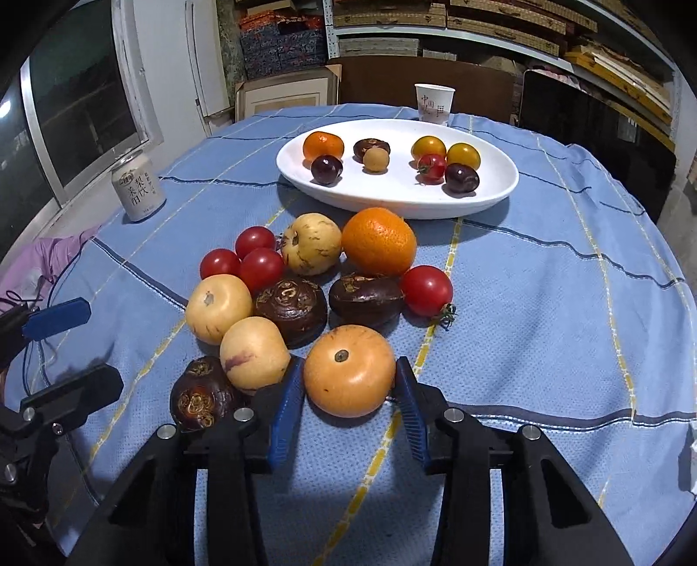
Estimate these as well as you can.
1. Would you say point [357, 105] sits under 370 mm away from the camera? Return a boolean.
false
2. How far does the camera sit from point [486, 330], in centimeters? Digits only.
14.7
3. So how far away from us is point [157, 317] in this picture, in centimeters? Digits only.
17.1
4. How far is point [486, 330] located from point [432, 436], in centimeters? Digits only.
9.8
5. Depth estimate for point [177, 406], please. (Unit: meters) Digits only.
0.108
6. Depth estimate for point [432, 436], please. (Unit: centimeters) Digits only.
7.0
